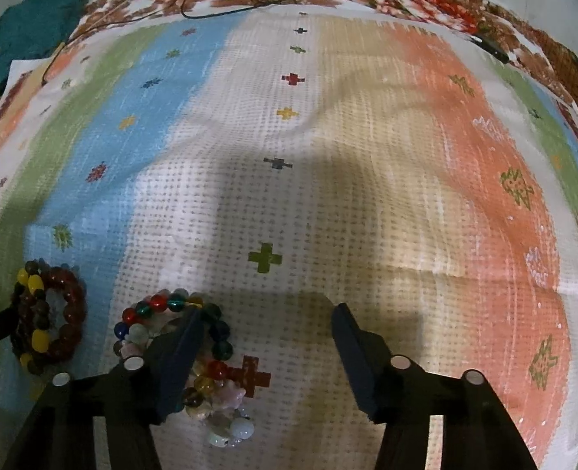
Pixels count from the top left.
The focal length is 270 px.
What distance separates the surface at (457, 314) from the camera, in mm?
I'd say 115 mm.

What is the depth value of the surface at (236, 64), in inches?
Depth: 8.5 in.

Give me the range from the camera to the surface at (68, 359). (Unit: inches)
That's 4.1 in.

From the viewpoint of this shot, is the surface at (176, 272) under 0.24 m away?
Yes

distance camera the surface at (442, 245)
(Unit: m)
I'd say 0.131 m.

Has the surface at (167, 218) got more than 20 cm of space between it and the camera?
No

